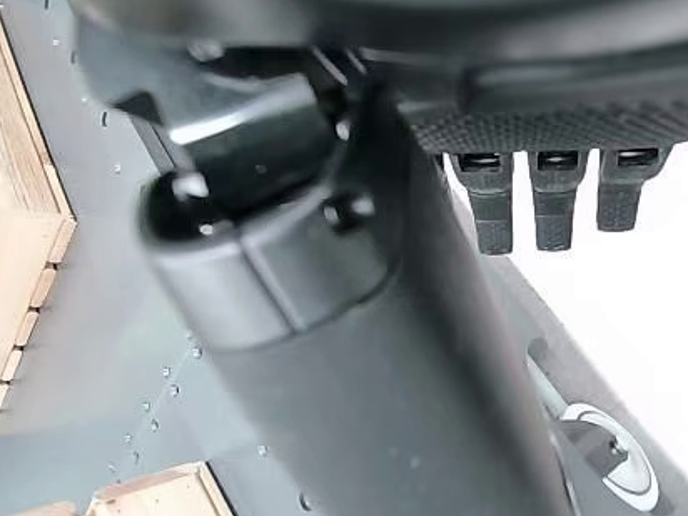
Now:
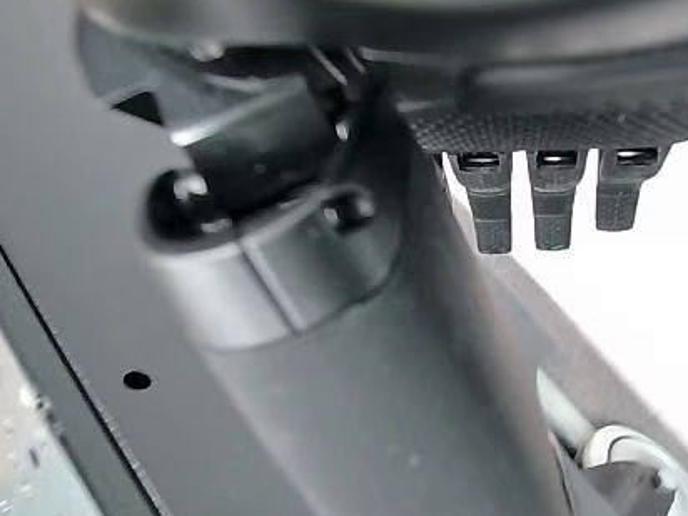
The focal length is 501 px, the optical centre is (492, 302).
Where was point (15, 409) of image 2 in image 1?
hidden
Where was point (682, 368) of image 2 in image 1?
[642, 360]
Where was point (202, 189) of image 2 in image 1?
on the gripper
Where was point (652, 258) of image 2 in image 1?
[623, 275]
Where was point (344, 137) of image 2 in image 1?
on the gripper
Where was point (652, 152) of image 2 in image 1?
on the gripper
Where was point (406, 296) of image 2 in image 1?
on the gripper
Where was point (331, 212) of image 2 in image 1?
on the gripper
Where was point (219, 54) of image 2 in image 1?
on the gripper
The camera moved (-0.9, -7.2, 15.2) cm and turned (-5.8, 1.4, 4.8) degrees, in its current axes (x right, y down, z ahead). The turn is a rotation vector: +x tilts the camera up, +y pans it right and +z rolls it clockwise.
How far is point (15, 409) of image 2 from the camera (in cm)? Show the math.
In image 1: hidden, so can't triangulate
Depth by eye ~ 23.7 cm
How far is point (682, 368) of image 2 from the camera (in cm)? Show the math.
In image 1: (642, 360)
Lens distortion: small
Corrected for the turn = (642, 360) rotated by (5.8, -1.4, -4.8) degrees = (630, 297)
Parallax in y = 297 - 368 = -71 px
Pixels from centre = 297 - 302 = -5 px
Depth = (focal length * move down - pixels from centre * move ahead) / parallax = (501 * (-7.2) - (-5) * 15.2) / (-71) = (-3607.2 - (-76)) / (-71) = -3531.2 / (-71) = 49.7 cm
